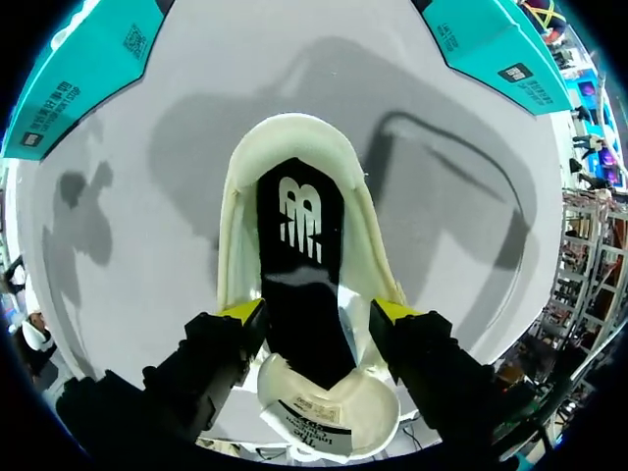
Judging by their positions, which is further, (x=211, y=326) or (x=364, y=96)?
(x=364, y=96)

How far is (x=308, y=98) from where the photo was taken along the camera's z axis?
0.170 metres

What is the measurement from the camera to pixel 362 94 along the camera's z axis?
0.176m

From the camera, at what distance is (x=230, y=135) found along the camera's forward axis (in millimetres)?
164

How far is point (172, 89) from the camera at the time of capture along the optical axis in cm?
14.4

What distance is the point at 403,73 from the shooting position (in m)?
0.179

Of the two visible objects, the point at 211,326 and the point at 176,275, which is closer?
the point at 211,326

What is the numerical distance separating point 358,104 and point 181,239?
0.216 metres

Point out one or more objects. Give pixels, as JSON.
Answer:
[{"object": "black insole", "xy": [299, 256]}]

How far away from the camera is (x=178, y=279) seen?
0.562 feet

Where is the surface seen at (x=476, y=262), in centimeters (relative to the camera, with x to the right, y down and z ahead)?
(22.1, 5.1, 22.7)

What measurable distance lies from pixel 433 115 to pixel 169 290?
1.152 feet

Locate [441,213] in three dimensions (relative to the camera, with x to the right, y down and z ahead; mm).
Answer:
(138, -14, 206)

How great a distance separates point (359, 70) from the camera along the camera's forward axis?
0.565 feet

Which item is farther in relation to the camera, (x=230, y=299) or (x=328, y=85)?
(x=328, y=85)

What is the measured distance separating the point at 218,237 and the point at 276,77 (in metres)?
0.164

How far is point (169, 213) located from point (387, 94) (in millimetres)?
250

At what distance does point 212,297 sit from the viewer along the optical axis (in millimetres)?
179
